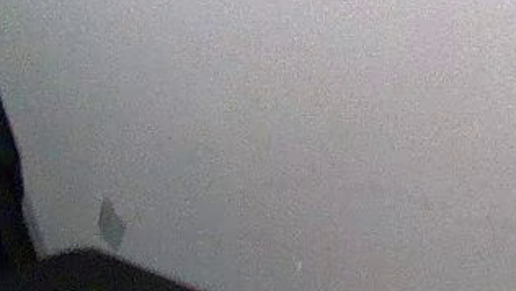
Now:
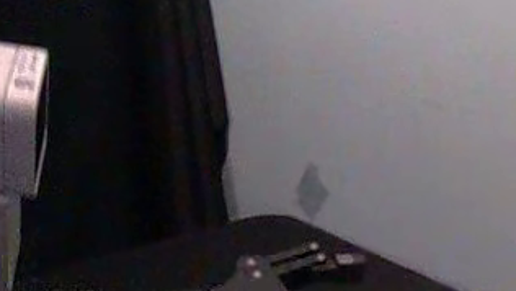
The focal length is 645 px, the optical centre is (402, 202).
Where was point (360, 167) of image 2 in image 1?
[150, 201]
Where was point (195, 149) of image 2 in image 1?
out of view
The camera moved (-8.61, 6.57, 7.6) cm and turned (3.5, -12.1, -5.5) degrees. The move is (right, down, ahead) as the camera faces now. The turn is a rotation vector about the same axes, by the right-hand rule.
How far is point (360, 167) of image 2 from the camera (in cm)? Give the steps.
Same point in image 1: (150, 201)
Lens distortion: small
Without the rotation = (150, 201) rotated by (-3.5, 12.1, 5.5) degrees = (296, 223)
Disparity in x = 296 - 360 = -64 px
Pixels from centre = 296 - 402 = -106 px
Depth = (focal length · move right - pixels from centre · move ahead) / disparity = (645 · (-8.61) - (-106) · 7.6) / (-64) = (-5553.45 - (-805.6)) / (-64) = -4747.85 / (-64) = 74.2 cm
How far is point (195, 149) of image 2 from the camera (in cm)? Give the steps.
Same point in image 1: out of view, so can't triangulate
Depth by eye ≈ 92.3 cm
